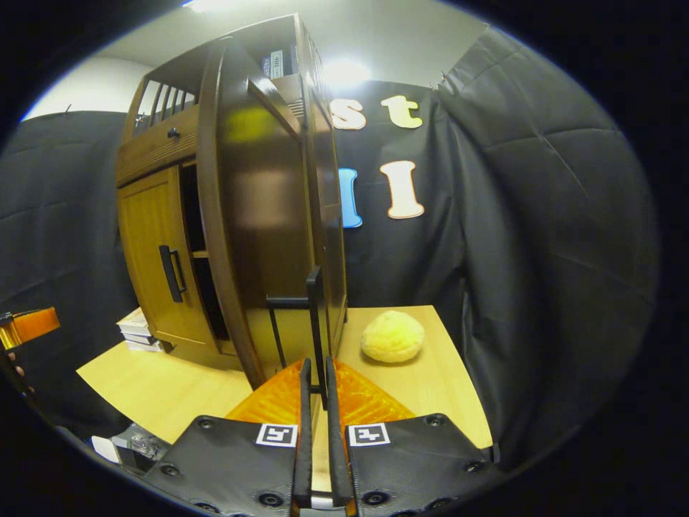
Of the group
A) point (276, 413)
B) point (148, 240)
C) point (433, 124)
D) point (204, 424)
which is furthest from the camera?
point (433, 124)

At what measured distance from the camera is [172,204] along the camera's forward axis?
372 mm

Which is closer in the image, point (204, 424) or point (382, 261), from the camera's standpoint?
point (204, 424)

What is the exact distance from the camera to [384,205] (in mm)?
1014

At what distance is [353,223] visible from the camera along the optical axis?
103.9 cm

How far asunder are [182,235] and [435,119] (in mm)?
1234

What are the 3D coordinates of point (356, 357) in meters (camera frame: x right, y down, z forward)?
(0.039, 0.308, 0.588)

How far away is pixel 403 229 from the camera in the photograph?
3.335ft

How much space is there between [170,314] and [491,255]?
1.082 m

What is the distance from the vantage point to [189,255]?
405 millimetres

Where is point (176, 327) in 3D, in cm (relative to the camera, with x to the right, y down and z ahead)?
(-44.3, 21.1, 47.1)

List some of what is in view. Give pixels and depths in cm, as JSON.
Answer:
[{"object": "table", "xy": [163, 388], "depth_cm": 37.6}]

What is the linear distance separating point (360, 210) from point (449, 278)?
0.533m

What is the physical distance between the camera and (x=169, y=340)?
49.1 cm

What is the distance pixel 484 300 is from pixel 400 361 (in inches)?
19.42

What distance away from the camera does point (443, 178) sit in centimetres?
95.0

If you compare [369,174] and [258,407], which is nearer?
[258,407]

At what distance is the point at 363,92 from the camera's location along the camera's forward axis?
0.931 m
